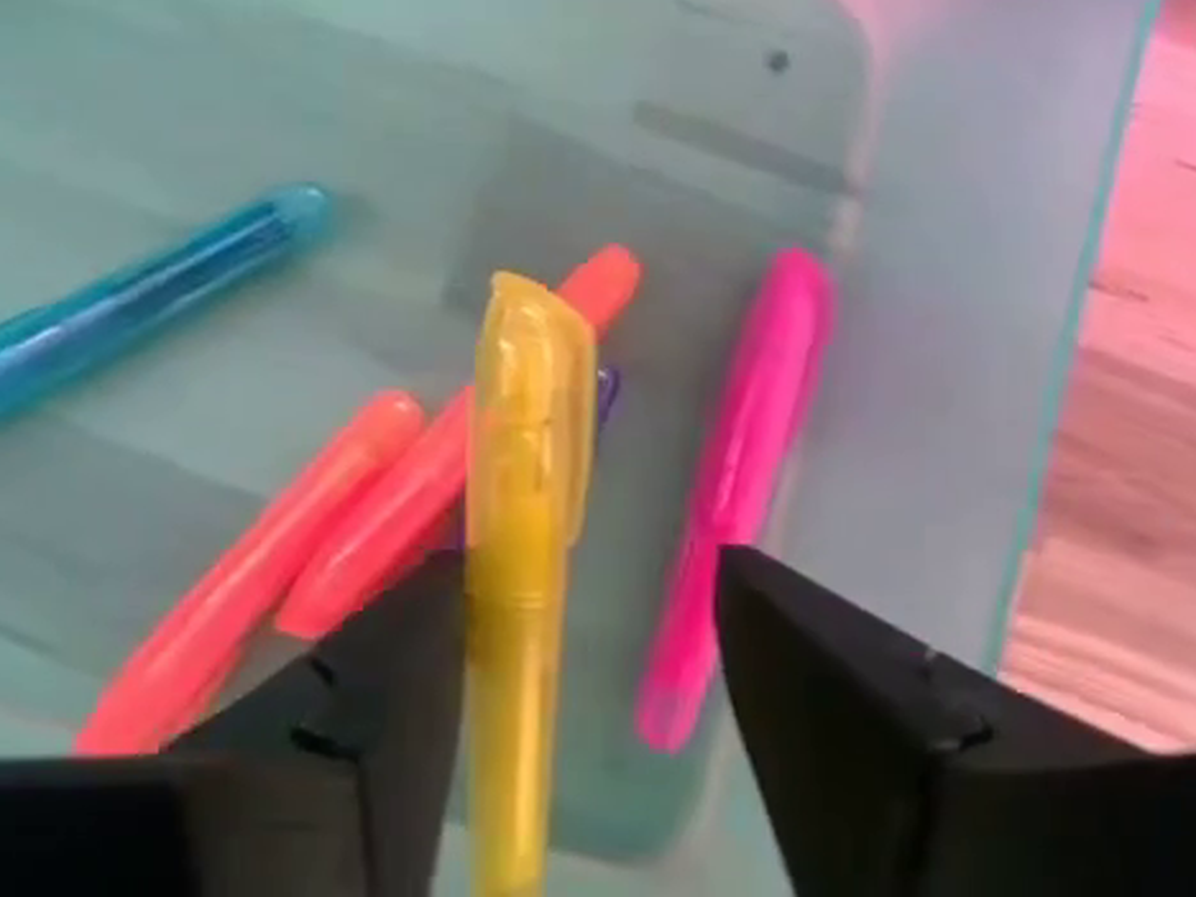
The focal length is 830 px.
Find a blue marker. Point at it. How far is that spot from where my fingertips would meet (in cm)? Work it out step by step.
Where the fingertips would meet: at (600, 578), depth ≈ 10.9 cm
Blue marker: at (54, 343), depth ≈ 15.3 cm
Forward = object depth − fingertip depth = 15.3 − 10.9 = 4.4 cm
Right of the fingertips ≈ -9.7 cm
Down from the fingertips ≈ -3.6 cm
Distance = √(forward² + right² + down²) = √(4.4² + (-9.7)² + (-3.6)²) = 11.2 cm
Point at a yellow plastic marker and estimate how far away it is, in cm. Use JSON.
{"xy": [537, 346], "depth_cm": 10.5}
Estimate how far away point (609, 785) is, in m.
0.15
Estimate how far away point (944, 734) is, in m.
0.06
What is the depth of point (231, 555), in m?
0.15
